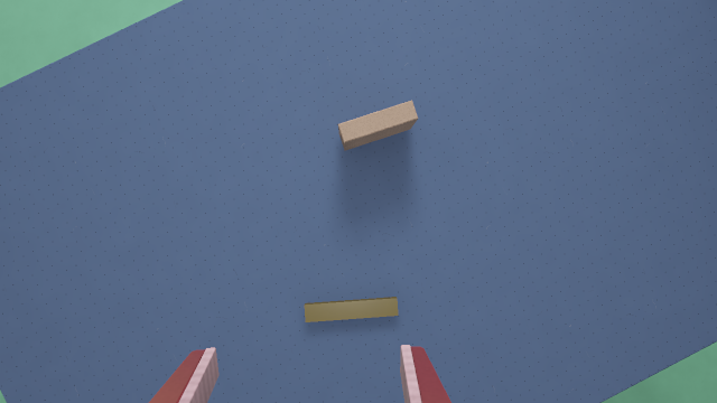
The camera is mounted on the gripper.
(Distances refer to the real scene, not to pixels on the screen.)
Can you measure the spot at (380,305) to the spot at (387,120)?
175 millimetres

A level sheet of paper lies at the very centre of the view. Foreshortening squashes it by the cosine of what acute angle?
2 deg

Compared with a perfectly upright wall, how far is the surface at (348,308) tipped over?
89 deg

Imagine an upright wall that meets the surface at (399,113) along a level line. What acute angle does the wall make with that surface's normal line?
0 deg

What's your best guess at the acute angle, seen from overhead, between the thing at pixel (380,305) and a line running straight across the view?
4 deg

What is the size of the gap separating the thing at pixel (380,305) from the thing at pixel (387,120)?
146 millimetres

